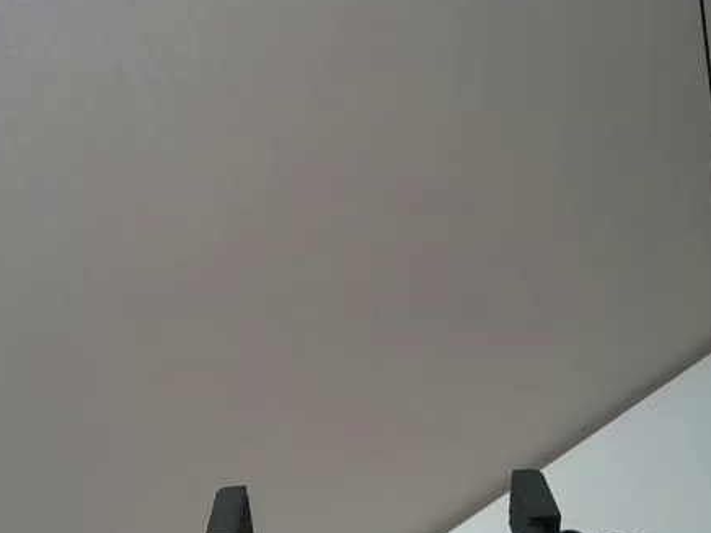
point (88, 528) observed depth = 30.4 cm
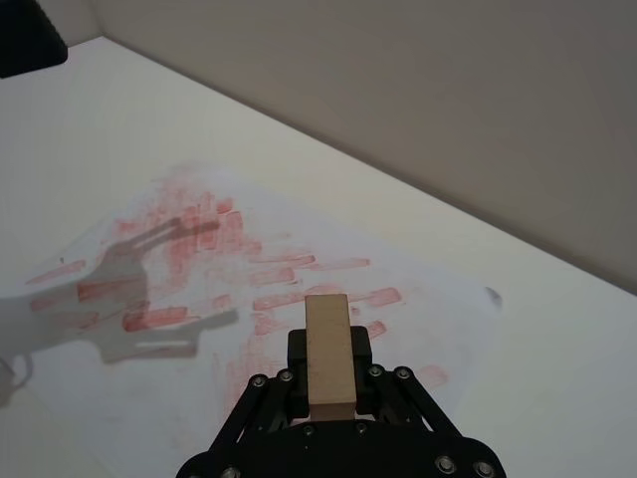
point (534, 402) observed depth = 21.4 cm
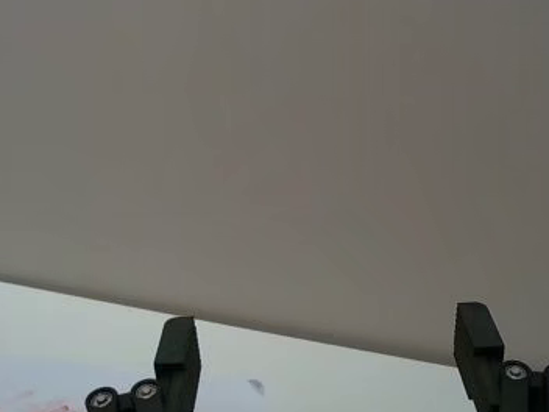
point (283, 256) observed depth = 44.7 cm
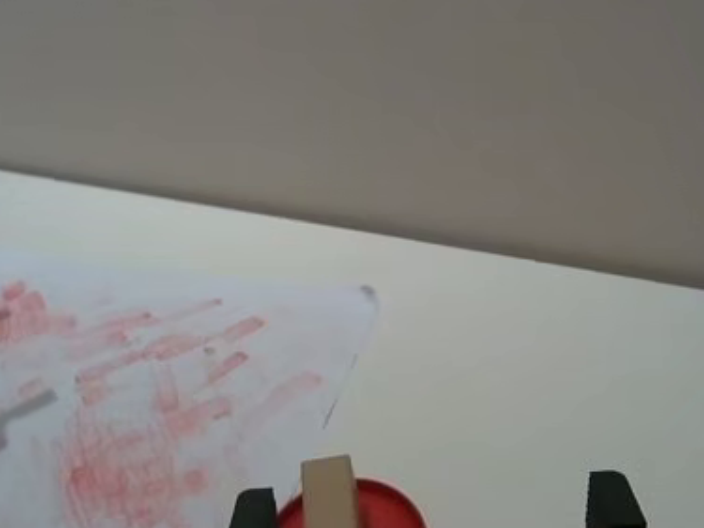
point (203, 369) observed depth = 37.8 cm
